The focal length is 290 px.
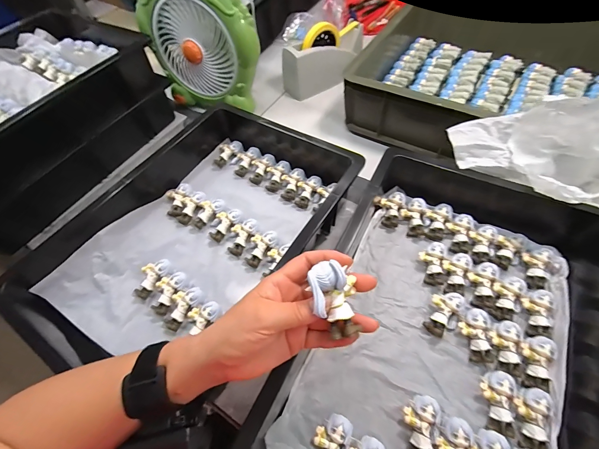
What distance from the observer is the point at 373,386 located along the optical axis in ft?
1.172

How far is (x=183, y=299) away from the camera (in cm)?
40.7

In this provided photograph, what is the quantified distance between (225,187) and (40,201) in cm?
33.5

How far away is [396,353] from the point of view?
376 millimetres

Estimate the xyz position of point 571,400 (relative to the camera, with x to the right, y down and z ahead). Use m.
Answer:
(0.307, 0.199, 0.328)

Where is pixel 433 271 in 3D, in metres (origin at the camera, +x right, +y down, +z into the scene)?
(0.192, 0.067, 0.416)

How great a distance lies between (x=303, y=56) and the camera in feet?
1.989

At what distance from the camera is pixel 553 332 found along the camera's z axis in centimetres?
37.3

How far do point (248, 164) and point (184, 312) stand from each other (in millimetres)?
286

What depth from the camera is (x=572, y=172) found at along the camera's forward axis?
0.397m

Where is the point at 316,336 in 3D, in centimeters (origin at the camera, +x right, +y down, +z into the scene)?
(1.4, 9.8, 25.4)

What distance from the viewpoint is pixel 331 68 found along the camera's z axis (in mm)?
660

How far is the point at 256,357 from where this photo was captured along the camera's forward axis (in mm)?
231

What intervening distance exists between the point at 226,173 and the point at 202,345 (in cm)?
39.9

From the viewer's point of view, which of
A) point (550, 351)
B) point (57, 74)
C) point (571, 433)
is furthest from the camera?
point (57, 74)

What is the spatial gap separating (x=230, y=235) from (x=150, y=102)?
0.354 meters

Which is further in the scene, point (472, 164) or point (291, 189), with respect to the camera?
point (291, 189)

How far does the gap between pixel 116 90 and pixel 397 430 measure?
0.670m

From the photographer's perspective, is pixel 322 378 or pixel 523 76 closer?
pixel 322 378

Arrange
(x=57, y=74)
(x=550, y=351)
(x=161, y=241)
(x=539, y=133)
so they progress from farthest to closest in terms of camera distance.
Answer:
(x=57, y=74)
(x=161, y=241)
(x=539, y=133)
(x=550, y=351)

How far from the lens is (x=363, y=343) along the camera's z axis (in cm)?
38.6

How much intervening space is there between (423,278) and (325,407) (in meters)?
0.222

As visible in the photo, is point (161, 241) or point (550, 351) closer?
point (550, 351)
